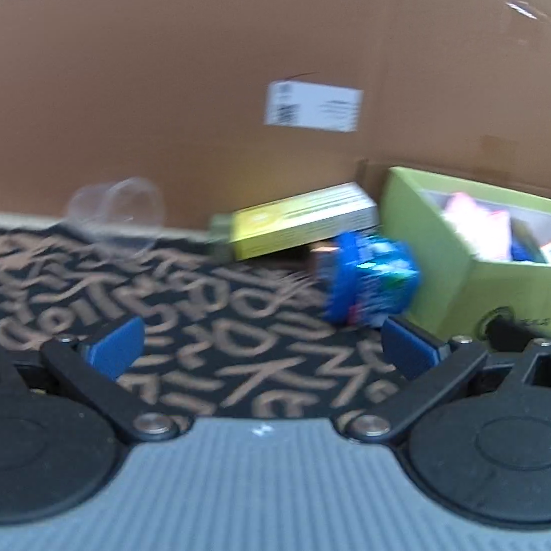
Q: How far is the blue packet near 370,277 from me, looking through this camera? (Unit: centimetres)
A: Relative to the camera, the blue packet near 370,277 sits at a depth of 24.4 centimetres.
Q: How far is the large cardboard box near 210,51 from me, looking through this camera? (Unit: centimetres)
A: Relative to the camera, the large cardboard box near 210,51 sits at a depth of 28.6 centimetres.
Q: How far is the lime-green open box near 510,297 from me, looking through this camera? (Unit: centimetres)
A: Relative to the camera, the lime-green open box near 510,297 sits at a depth of 21.7 centimetres.
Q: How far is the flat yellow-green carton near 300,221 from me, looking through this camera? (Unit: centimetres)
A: Relative to the camera, the flat yellow-green carton near 300,221 sits at a depth of 30.7 centimetres.
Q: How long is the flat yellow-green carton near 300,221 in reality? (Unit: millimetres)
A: In real life, the flat yellow-green carton near 300,221 is about 128 millimetres long.
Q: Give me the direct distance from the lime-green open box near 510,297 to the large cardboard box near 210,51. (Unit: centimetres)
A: The distance of the lime-green open box near 510,297 from the large cardboard box near 210,51 is about 30.2 centimetres.
